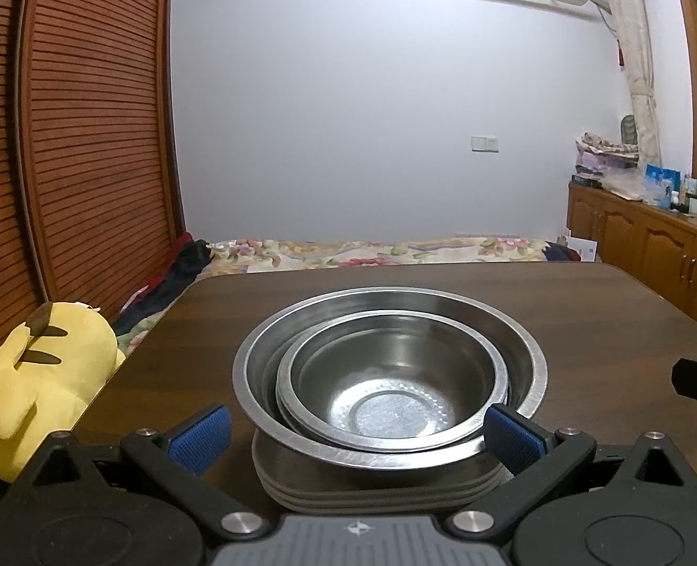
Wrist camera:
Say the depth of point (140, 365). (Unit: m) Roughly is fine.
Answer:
It's 0.34 m away.
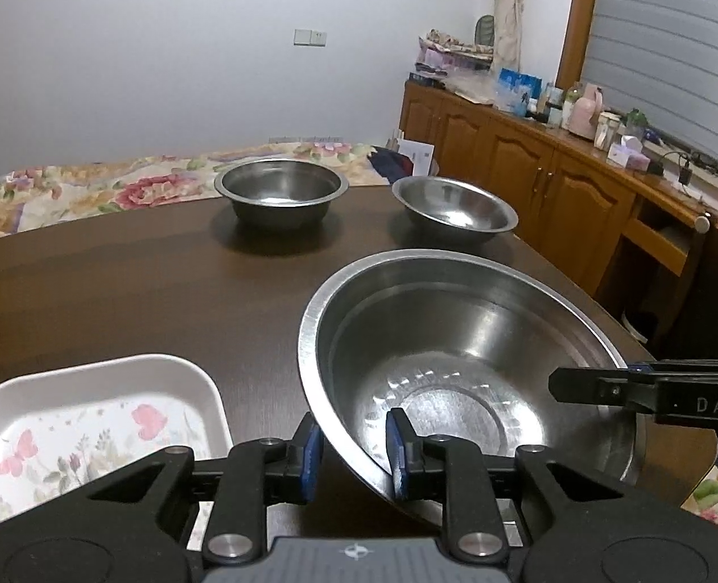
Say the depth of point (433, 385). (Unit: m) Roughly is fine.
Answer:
It's 0.21 m away.
